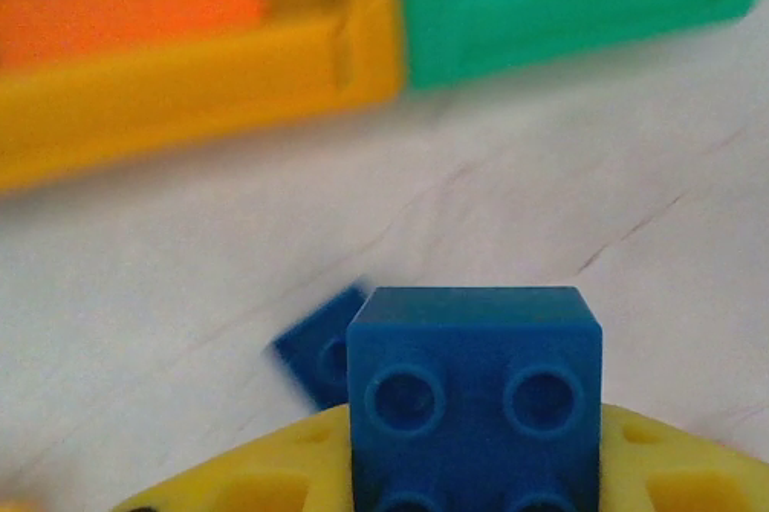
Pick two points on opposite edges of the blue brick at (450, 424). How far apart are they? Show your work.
Real size ≈ 3.0 cm
Edges: (352, 424), (598, 424)
Size in the image = 598 - 352 = 246 px
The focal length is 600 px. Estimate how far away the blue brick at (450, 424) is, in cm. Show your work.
Depth = focal length × real size / size in the image = 600 × 3.0 / 246 = 7.3 cm
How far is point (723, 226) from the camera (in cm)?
22.6
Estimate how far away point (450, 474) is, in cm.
7.4
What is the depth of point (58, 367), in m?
0.172
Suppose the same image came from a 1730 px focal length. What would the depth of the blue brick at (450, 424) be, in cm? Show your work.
Depth = focal length × real size / size in the image = 1730 × 3.0 / 246 = 21.1 cm
